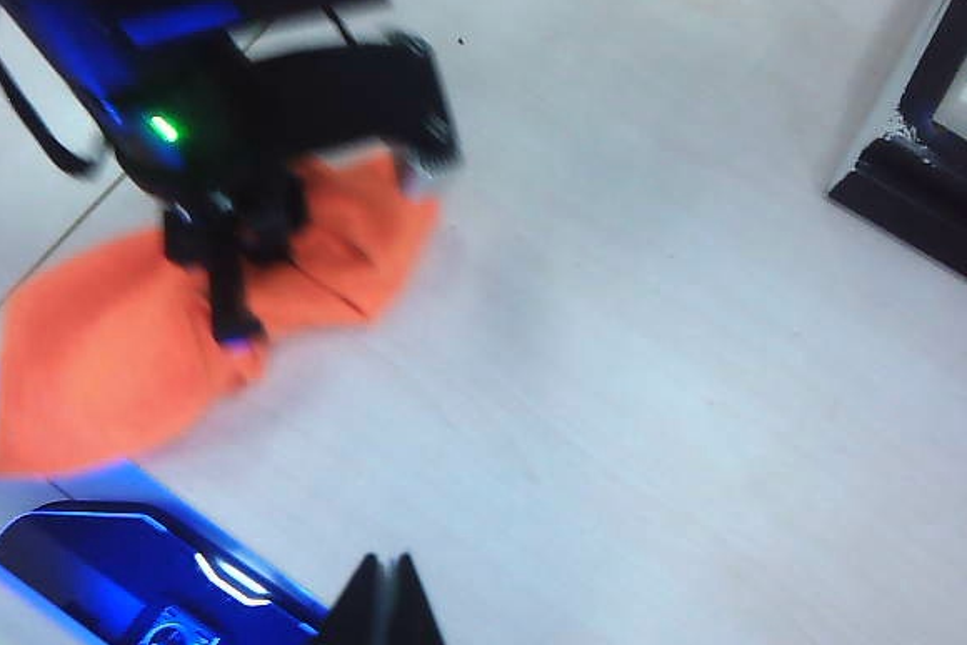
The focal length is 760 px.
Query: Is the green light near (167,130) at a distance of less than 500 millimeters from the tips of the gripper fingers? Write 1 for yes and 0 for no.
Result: 1
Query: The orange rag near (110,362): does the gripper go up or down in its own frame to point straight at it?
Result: Shift down.
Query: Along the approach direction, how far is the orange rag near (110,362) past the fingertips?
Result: About 20.6 centimeters along the axis.
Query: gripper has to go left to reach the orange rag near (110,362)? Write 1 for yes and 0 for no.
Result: 1
